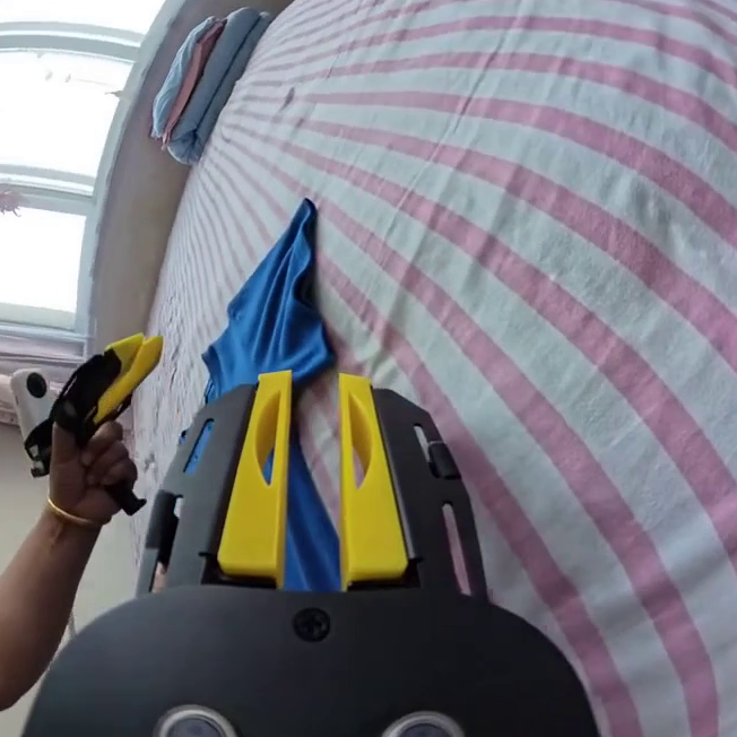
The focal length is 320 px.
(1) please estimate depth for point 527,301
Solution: 5.6 inches
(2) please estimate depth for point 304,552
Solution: 9.1 inches
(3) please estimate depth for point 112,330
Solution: 66.4 inches
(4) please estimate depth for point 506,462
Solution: 5.7 inches
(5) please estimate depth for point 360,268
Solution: 9.4 inches
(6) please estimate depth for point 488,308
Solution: 6.3 inches
